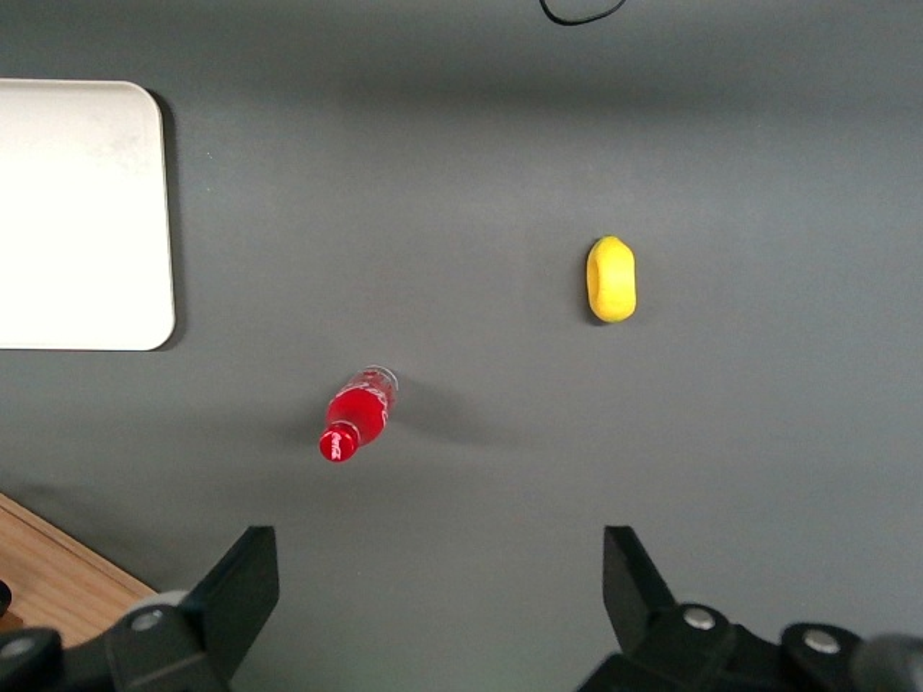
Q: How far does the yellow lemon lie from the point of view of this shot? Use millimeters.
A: 538 mm.
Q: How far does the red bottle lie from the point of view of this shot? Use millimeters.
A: 458 mm.
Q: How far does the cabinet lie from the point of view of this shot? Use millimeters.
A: 574 mm.
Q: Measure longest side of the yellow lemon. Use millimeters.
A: 86 mm.
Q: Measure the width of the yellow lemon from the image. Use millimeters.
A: 49 mm.
